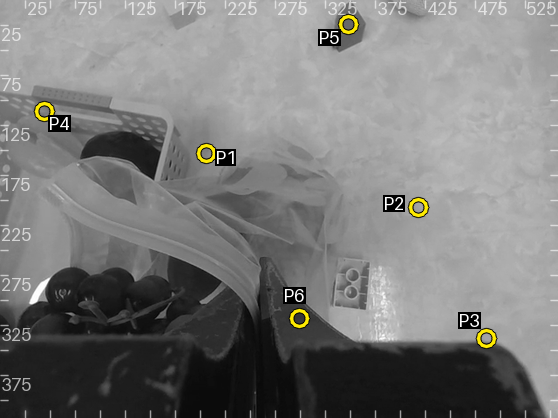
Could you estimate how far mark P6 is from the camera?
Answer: Approx. 87 mm
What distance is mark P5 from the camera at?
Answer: Approx. 397 mm
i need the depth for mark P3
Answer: Approx. 363 mm
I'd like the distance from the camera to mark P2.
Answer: Approx. 390 mm
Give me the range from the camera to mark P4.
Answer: Approx. 375 mm
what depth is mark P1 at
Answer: Approx. 413 mm
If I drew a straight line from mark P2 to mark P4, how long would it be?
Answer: Approx. 394 mm
